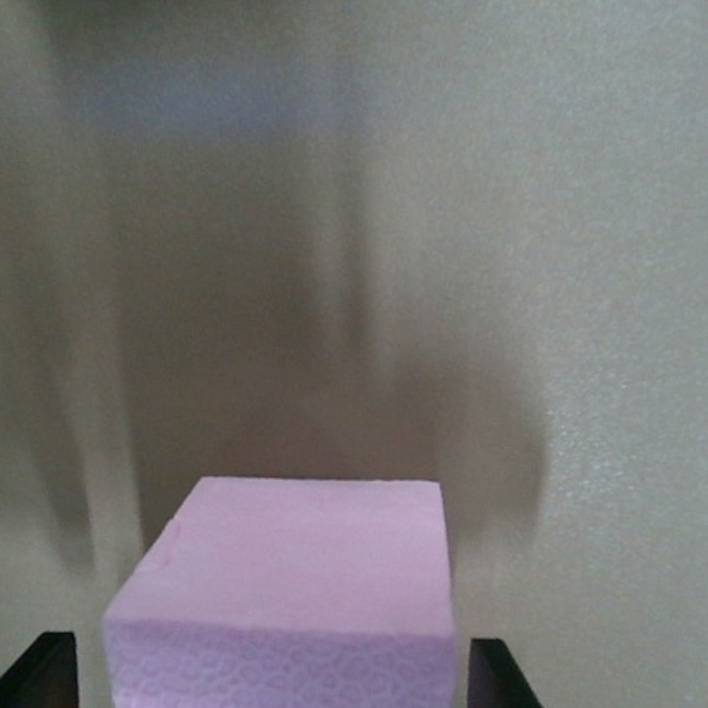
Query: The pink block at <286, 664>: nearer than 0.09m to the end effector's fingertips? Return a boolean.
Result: True
